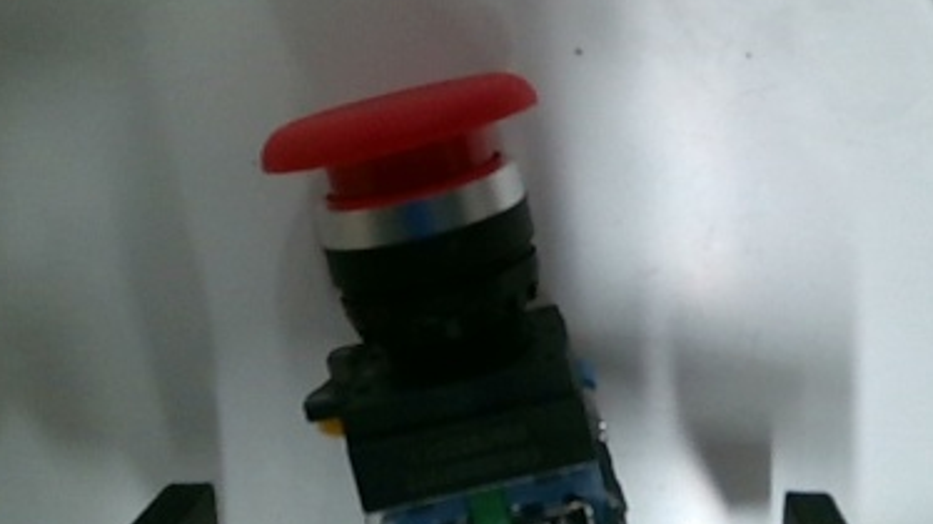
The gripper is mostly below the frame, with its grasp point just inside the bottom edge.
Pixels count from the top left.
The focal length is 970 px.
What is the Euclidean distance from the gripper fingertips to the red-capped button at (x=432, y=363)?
4.2cm.
